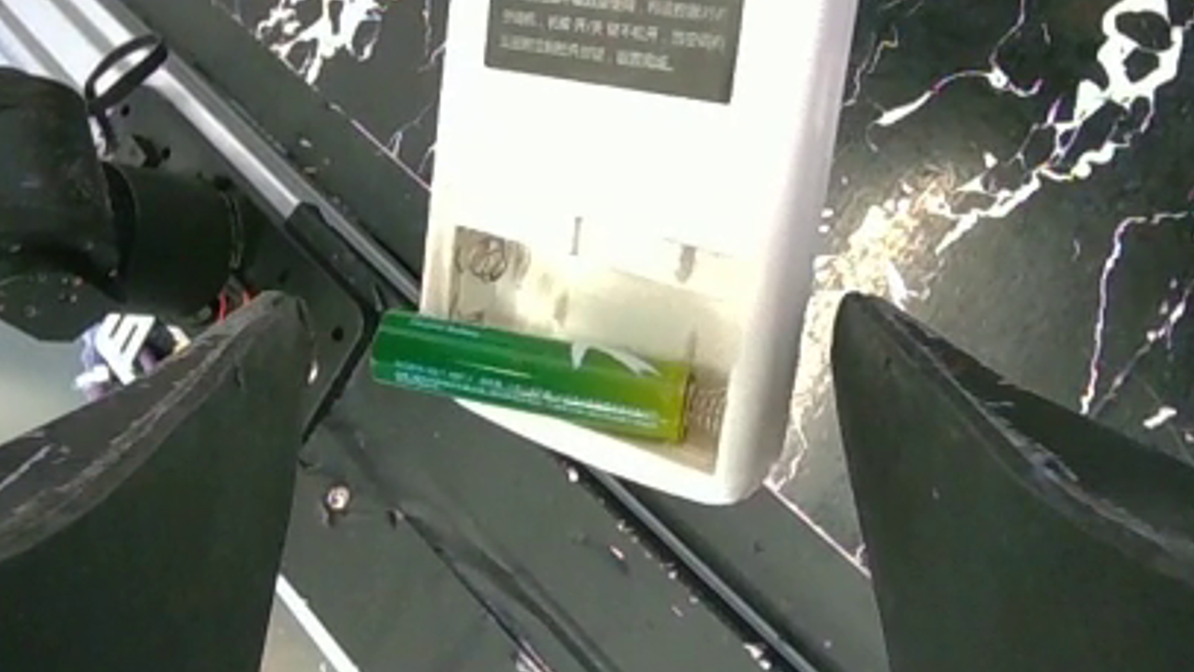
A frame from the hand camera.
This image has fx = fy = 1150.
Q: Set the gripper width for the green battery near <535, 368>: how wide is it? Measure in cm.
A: 1.0cm
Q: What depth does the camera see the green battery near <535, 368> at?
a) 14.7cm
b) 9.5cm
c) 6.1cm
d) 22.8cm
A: a) 14.7cm
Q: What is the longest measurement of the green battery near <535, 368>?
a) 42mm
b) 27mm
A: a) 42mm
